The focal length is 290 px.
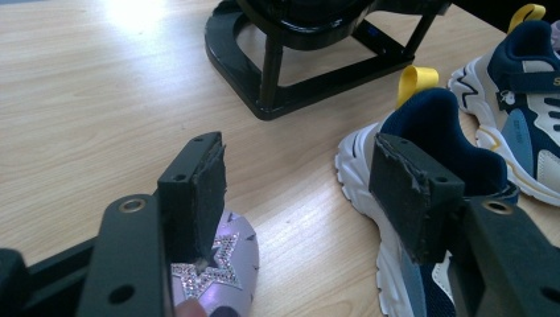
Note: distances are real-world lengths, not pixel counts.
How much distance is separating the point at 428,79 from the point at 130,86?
0.947 ft

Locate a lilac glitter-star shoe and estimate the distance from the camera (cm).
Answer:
[221,274], 16.0 cm

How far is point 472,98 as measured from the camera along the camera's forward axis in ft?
1.16

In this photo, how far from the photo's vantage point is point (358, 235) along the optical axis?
241mm

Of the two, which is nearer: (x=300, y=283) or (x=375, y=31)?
(x=300, y=283)

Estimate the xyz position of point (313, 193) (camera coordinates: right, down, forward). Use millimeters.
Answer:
(31, 31, 259)

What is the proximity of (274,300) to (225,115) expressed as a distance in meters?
0.18

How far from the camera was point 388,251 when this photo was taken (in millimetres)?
214

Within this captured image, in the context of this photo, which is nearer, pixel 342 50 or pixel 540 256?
pixel 540 256

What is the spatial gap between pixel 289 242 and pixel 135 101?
213 millimetres

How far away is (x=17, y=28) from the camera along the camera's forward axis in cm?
33.7

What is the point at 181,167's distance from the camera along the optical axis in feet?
0.27

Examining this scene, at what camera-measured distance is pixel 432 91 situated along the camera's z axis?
202 millimetres

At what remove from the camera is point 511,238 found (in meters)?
0.06

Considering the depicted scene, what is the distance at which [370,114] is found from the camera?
0.34 metres

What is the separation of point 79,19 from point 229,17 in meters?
0.19

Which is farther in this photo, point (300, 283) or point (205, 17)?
point (205, 17)

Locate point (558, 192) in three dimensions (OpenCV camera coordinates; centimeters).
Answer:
(26.3, 3.2, 26.9)
